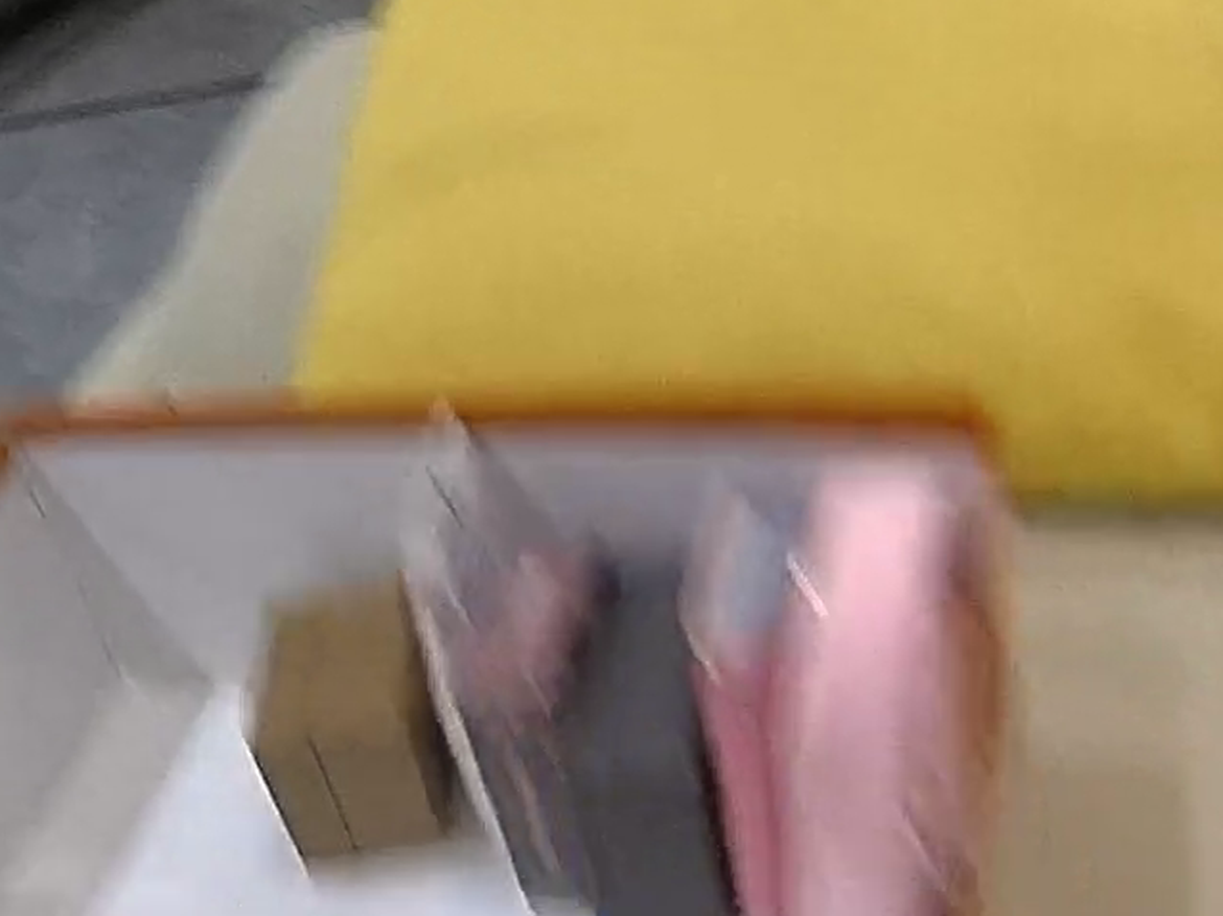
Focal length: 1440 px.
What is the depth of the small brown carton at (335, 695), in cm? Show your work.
Actual span ≈ 7.8 cm
Opposite edges: (307, 596), (383, 862)
Span in the image = sqrt((383 - 307)^2 + (862 - 596)^2) = 277 px
Distance = focal length * actual span / span in the image = 1440 * 7.8 / 277 = 40.5 cm
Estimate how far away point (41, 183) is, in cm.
231.0
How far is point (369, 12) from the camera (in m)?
2.664
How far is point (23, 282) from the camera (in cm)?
199.3
